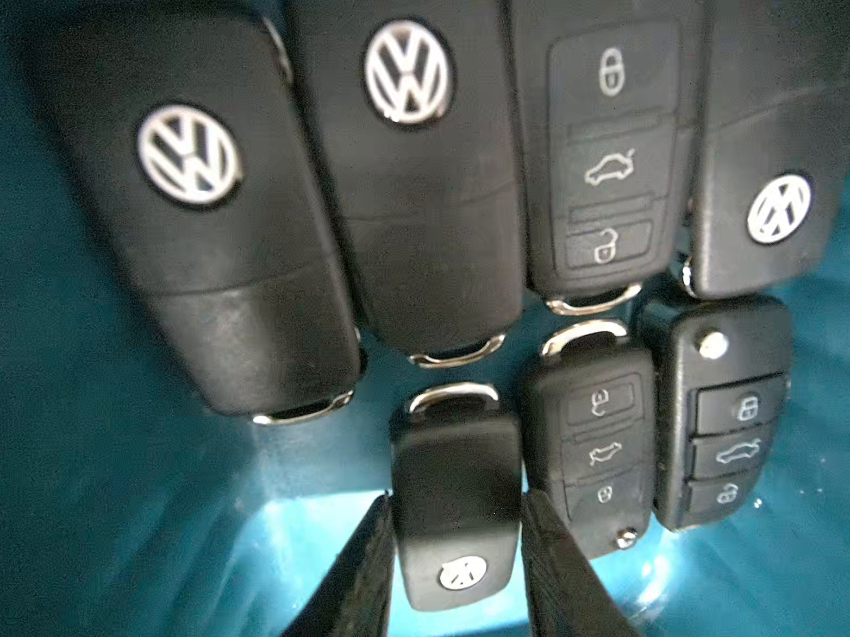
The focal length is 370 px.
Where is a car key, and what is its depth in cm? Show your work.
Location: (454, 524)
Opposite edges: (453, 383), (461, 606)
Apparent size = √((461 − 453)² + (606 − 383)²) = 223 px
Physical size ≈ 5.7 cm
Distance = focal length × physical size / apparent size = 370 × 5.7 / 223 = 9.5 cm
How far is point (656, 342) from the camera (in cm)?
8.2
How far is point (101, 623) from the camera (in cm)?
6.1
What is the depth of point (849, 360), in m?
0.08
